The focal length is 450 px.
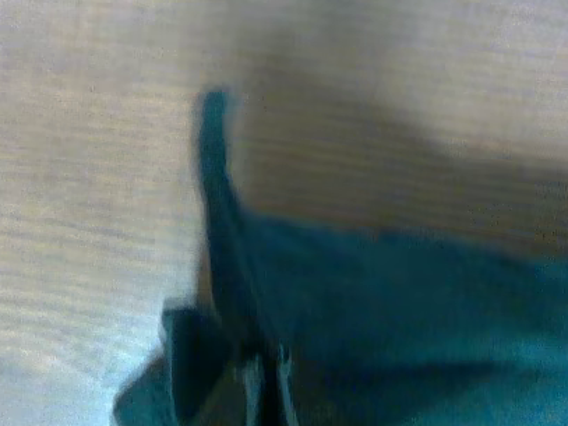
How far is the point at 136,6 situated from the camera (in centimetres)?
21.9

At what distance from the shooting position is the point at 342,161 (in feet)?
0.724

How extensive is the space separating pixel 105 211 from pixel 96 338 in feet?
0.200

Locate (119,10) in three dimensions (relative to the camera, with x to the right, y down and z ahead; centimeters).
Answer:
(-8.1, -10.0, 21.9)

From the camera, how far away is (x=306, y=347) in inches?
8.47

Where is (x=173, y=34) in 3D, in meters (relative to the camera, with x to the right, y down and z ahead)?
(-0.054, -0.087, 0.219)

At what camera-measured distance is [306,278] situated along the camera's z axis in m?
0.216

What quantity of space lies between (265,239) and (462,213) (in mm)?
96

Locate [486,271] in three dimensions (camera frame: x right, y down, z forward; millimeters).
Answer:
(97, 28, 219)

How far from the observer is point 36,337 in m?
0.214

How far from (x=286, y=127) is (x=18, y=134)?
0.131 metres

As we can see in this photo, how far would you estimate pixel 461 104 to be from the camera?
223 mm

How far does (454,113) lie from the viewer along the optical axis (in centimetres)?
22.3

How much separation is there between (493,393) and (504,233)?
0.076 m

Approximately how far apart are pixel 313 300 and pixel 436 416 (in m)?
0.081

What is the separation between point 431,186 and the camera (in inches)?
8.73

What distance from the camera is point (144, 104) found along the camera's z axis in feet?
0.716

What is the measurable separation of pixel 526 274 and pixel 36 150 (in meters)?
0.244
